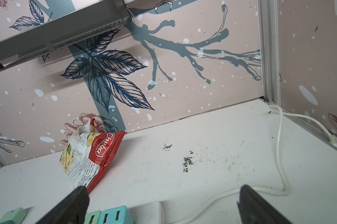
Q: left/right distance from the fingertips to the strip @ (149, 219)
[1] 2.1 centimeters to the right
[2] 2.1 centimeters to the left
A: 2
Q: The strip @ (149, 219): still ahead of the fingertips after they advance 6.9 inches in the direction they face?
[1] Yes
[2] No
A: 2
